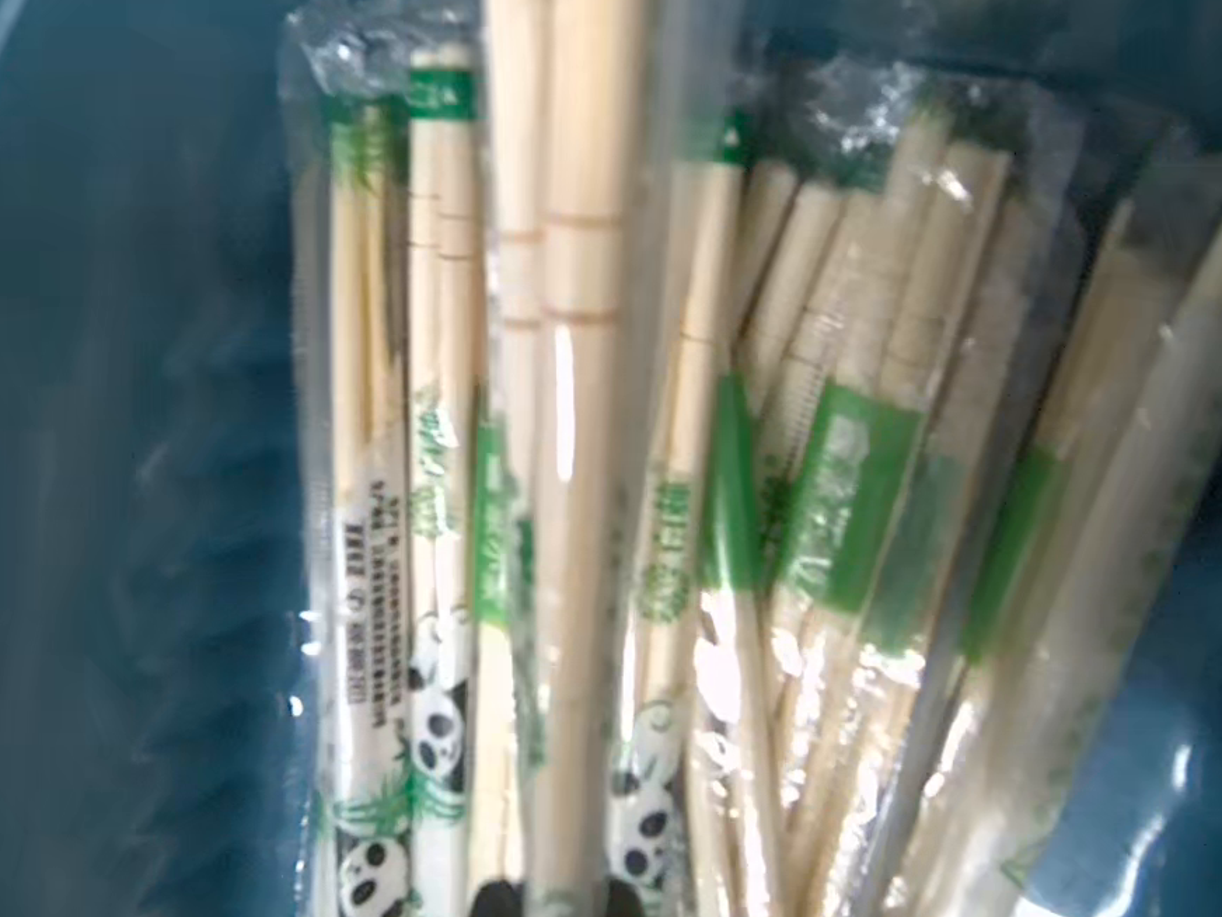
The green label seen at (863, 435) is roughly 1.3 cm across.
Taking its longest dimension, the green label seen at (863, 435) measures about 2.6 cm.
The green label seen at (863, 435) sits 12.0 cm from the camera.
